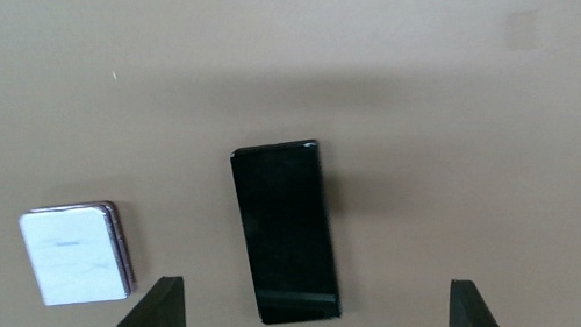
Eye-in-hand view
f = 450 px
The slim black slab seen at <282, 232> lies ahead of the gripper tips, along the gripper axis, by 20.6 cm.
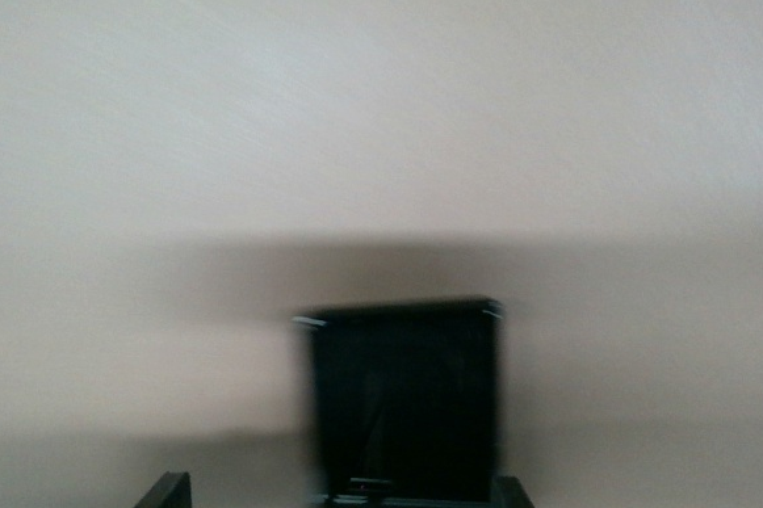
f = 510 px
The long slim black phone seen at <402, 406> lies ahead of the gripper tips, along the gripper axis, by 0.7 cm.
